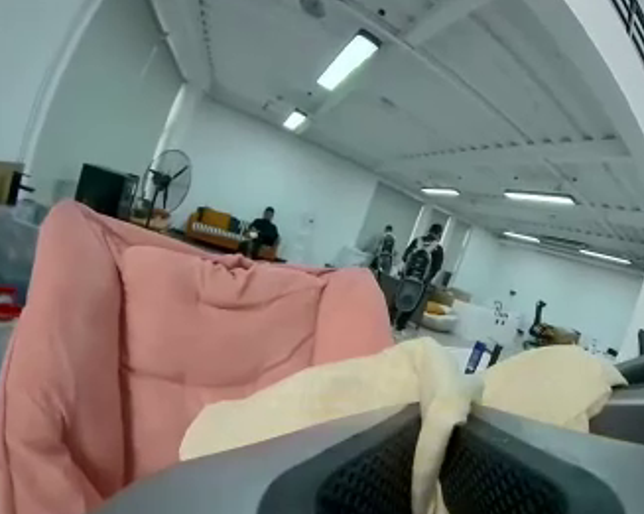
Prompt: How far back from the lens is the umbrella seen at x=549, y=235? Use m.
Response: Not in the image.

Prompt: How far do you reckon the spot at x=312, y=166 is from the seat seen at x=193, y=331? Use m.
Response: 5.6

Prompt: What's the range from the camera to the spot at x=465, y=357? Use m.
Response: 1.5

